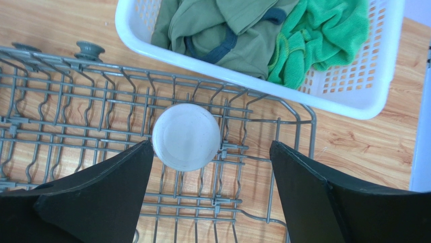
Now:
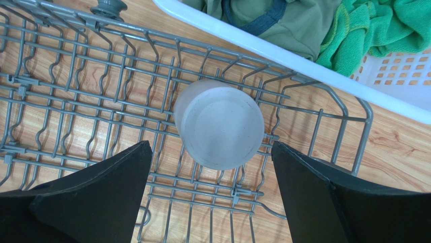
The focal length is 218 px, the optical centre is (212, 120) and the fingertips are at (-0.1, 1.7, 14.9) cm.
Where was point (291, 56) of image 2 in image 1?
[240, 76]
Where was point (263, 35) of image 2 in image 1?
[220, 62]
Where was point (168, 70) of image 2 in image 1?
[145, 99]
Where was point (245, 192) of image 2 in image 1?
[224, 201]
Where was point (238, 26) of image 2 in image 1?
[198, 57]
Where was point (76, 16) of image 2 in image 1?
[62, 61]
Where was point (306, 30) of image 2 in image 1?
[254, 54]
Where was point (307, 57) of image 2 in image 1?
[258, 76]
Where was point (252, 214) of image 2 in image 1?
[234, 222]
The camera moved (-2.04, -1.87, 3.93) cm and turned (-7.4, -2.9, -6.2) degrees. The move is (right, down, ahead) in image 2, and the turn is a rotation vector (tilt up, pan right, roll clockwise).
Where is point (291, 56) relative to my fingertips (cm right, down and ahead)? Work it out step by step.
Same point in image 1: (240, 76)
Lens distortion: small
Without the rotation = (240, 76) rotated by (7.4, 2.9, 6.2) degrees = (259, 49)
Shift in x = 259 - 291 = -32 px
Pixels from centre = 259 - 212 = 47 px
Depth = (focal length * move right - pixels from centre * move ahead) / shift = (218 * (-2.04) - 47 * 3.93) / (-32) = (-444.72 - 184.71) / (-32) = -629.43 / (-32) = 19.7 cm
Right of the camera = (x - centre x) * depth / focal length = (291 - 212) * 19.7 / 218 = 7.1 cm
Down from the camera = (y - centre y) * depth / focal length = (56 - 120) * 19.7 / 218 = -5.8 cm
Offset = (right, down, depth) - fingertips = (7.1, -5.8, 19.7) - (-0.1, 1.7, 14.9) = (7.2, -7.5, 4.8) cm
If I closed now, would that point be between the fingertips? no
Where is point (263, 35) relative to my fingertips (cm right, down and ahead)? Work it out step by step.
Same point in image 1: (220, 62)
Lens distortion: small
Without the rotation = (220, 62) rotated by (7.4, 2.9, 6.2) degrees = (240, 32)
Shift in x = 240 - 263 = -23 px
Pixels from centre = 240 - 212 = 28 px
Depth = (focal length * move right - pixels from centre * move ahead) / shift = (218 * (-2.04) - 28 * 3.93) / (-23) = (-444.72 - 110.04) / (-23) = -554.76 / (-23) = 24.1 cm
Right of the camera = (x - centre x) * depth / focal length = (263 - 212) * 24.1 / 218 = 5.6 cm
Down from the camera = (y - centre y) * depth / focal length = (35 - 120) * 24.1 / 218 = -9.4 cm
Offset = (right, down, depth) - fingertips = (5.6, -9.4, 24.1) - (-0.1, 1.7, 14.9) = (5.7, -11.1, 9.2) cm
If I closed now, would that point be between the fingertips? no
